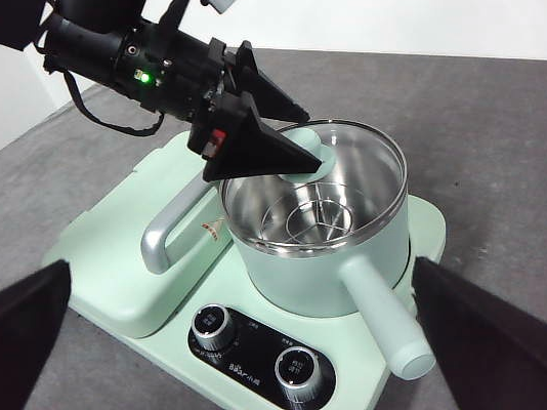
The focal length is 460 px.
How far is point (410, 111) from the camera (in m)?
0.658
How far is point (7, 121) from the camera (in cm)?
148.8
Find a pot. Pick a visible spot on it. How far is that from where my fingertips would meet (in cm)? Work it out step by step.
Where the fingertips would meet: pixel (244, 273), depth ~ 12.3 cm
Pot: pixel (345, 253), depth ~ 33.7 cm
Forward = object depth - fingertip depth = 33.7 - 12.3 = 21.4 cm
Right of the fingertips ~ 7.6 cm
Down from the fingertips ~ 3.7 cm
Straight-line distance = sqrt(forward**2 + right**2 + down**2) = sqrt(21.4**2 + 7.6**2 + 3.7**2) = 23.0 cm
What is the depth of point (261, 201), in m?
0.417
